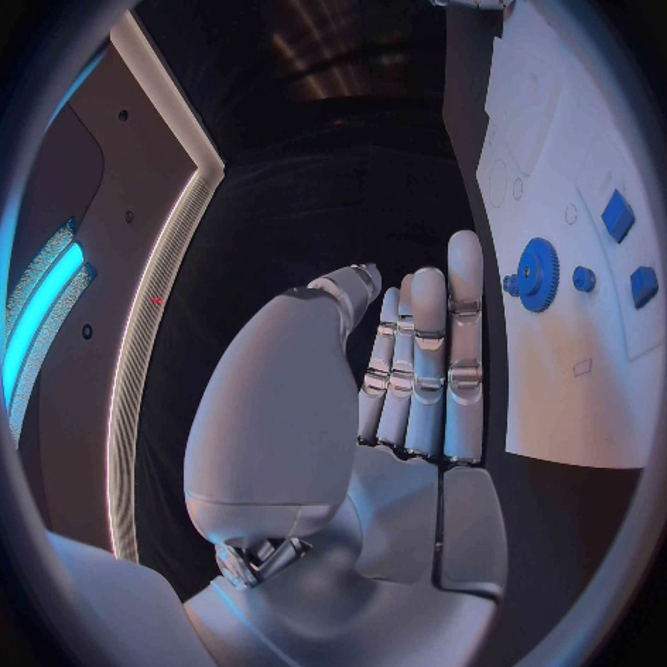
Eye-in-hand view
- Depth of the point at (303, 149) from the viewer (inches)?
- The point at (303, 149) sits about 46.7 inches away.
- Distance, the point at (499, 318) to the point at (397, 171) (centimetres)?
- Straight line: 105.3 centimetres.
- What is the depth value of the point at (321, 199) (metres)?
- Estimated at 1.005 metres.
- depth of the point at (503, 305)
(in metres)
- 0.208 metres or so.
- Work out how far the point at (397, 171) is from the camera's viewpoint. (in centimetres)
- The point at (397, 171) sits about 94.7 centimetres away.
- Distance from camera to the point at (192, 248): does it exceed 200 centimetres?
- nope
